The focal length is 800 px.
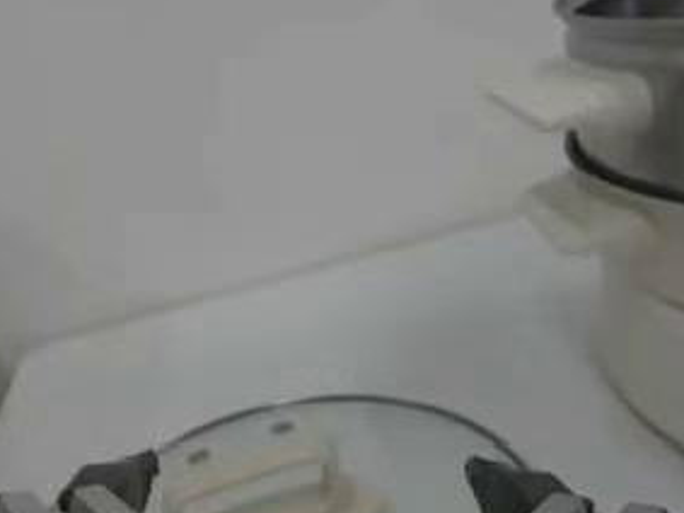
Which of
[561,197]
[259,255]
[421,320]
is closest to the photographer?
[561,197]

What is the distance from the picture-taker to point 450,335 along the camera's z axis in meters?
0.566

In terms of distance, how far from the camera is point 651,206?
35.4cm

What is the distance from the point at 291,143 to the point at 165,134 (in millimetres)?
106

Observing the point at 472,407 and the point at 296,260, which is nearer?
the point at 472,407

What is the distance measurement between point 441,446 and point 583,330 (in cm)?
14.2

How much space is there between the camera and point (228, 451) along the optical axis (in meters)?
0.488

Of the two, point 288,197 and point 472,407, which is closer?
point 472,407

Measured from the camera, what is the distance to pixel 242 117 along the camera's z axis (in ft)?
2.168

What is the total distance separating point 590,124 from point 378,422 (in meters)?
0.228

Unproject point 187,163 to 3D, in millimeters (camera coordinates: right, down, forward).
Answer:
(-132, -78, 668)

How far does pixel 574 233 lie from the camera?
14.92 inches

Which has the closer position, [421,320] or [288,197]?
[421,320]

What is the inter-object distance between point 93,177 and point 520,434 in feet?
1.339

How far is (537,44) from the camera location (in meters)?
0.676

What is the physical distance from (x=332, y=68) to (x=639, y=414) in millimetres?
363

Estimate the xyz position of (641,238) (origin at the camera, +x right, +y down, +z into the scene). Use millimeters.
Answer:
(134, -8, 367)

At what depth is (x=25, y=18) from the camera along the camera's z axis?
1.994 feet

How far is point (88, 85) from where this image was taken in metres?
0.633

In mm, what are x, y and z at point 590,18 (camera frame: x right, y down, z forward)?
(107, -103, 356)

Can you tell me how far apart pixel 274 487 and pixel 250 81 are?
1.234ft

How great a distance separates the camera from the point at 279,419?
511 millimetres

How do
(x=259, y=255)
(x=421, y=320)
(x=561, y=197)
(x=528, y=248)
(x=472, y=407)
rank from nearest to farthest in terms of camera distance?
(x=561, y=197) → (x=472, y=407) → (x=421, y=320) → (x=528, y=248) → (x=259, y=255)
